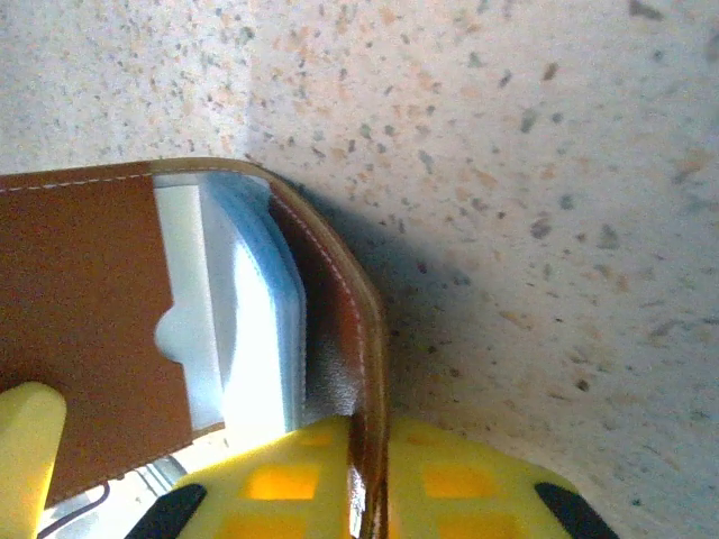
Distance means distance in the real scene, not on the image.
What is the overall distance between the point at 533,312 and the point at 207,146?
0.102 meters

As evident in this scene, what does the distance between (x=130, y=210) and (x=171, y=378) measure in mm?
55

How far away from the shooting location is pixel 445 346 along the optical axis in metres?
0.091

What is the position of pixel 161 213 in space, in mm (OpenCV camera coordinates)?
(-53, -16, 115)

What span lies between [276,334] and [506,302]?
1.74 inches

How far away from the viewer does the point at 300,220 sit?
3.59 inches

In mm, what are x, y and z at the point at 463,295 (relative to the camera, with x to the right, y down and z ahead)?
(19, 4, 84)

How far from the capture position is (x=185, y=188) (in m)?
0.116

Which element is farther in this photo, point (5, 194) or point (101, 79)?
point (101, 79)

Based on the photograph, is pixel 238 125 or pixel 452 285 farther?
pixel 238 125

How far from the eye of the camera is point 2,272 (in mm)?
101

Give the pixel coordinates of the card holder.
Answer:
[102,292]

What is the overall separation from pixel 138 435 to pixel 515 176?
0.440 ft

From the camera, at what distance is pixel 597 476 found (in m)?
0.077

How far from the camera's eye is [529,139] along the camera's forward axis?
0.217 feet

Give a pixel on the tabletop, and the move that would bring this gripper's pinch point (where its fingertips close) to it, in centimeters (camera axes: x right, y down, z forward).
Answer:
(539, 168), offset (2.6, -5.1, -2.6)

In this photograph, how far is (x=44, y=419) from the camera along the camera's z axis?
110 mm

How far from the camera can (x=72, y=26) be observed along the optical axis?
0.544 feet
